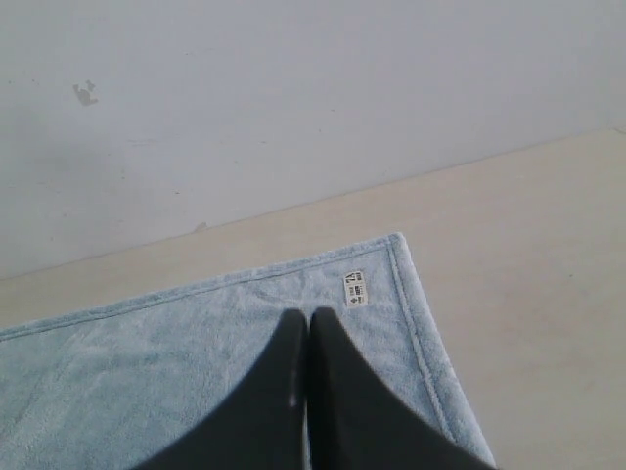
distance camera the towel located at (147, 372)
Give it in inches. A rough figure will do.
18in

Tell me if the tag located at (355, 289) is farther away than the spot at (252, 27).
No

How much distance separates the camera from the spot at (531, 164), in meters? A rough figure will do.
0.63m

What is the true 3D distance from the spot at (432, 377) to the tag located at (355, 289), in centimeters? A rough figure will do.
14cm

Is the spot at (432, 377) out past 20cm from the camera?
Yes

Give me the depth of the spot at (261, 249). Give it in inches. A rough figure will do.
24in

